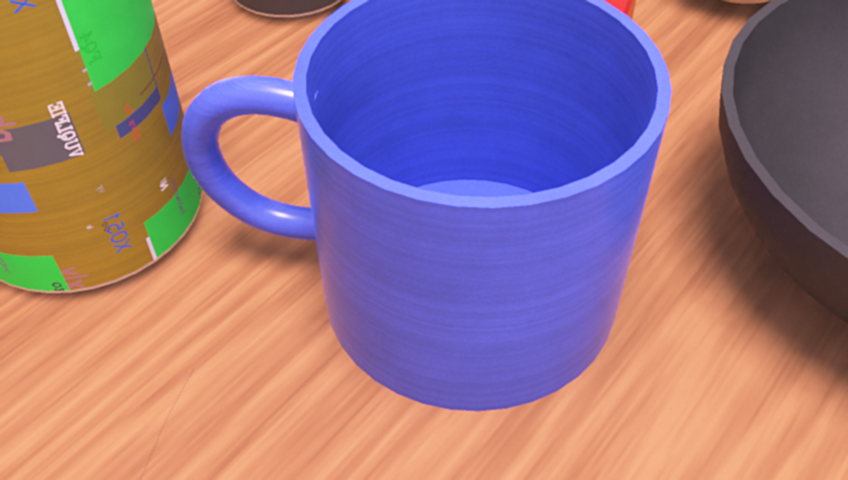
**closer one? the mug at (460, 130) / point (523, 359)**
point (523, 359)

**Of point (141, 18) and point (579, 166), which lies nearer to the camera?**
point (141, 18)

**How far does the camera sit from point (781, 224)? No need to be exact.**
215 millimeters

**90 millimeters — is point (83, 45) closer than that to the camera? (Y/N)**
N

**Taking 400 millimeters as the threshold, is point (740, 394) beyond it from the camera? (Y/N)**
N

**Give me the depth of point (517, 466). No need to be exact.**
223 millimeters

